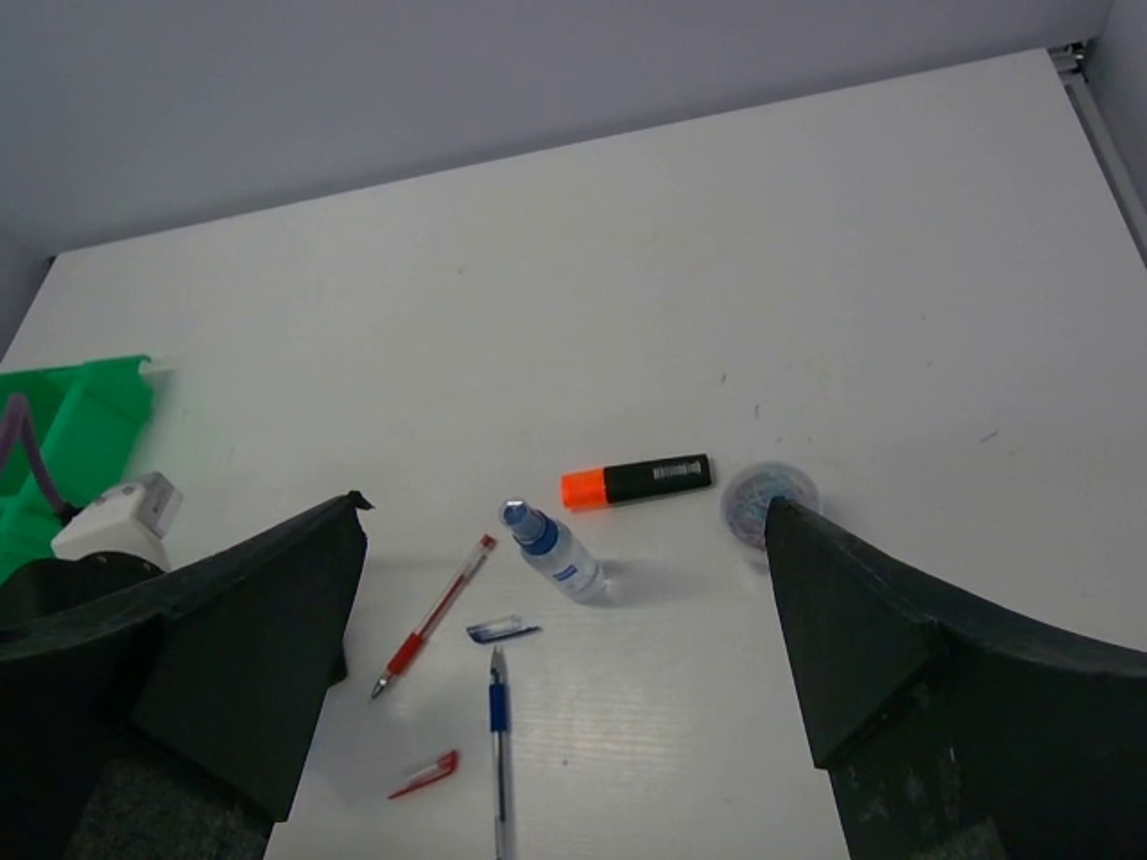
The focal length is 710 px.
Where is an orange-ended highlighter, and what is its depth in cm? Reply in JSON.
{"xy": [599, 488], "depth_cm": 49.5}
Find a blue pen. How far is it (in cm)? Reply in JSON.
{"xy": [499, 703], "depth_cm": 45.0}
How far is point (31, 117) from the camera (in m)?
0.710
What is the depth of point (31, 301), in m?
0.882
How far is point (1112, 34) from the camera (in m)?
0.572
